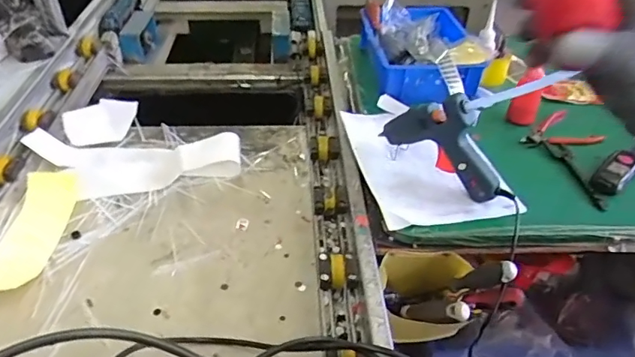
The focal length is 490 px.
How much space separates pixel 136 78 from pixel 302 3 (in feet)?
1.852

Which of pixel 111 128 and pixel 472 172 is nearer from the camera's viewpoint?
pixel 472 172

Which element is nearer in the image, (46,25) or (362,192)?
(362,192)

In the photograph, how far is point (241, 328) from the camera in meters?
0.659

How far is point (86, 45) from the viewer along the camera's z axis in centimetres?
126.9

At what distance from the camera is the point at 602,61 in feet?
1.042

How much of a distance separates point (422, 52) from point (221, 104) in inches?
23.13

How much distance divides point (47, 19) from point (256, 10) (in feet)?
2.540

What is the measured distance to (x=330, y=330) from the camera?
0.626 meters

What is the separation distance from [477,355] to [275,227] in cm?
42.6

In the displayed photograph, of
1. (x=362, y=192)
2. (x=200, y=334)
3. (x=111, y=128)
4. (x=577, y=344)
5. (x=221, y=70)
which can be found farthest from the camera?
(x=221, y=70)

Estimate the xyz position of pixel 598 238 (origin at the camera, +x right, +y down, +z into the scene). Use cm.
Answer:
(38.9, 8.3, 68.4)

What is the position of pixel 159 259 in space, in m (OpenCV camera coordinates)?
(-0.244, 0.126, 0.762)

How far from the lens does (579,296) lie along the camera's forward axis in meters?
0.949

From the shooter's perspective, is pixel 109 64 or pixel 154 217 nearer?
pixel 154 217

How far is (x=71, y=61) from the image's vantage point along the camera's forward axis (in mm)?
1235

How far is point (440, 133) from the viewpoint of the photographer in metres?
0.728

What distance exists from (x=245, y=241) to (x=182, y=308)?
152 millimetres

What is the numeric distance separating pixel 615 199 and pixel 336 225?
416 millimetres

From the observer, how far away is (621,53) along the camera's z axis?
321 mm

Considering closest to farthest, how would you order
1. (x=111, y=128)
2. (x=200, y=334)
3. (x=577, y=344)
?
(x=200, y=334) < (x=577, y=344) < (x=111, y=128)

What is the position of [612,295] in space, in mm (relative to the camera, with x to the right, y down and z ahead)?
(582, 232, 973)

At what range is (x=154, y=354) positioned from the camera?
0.627 metres
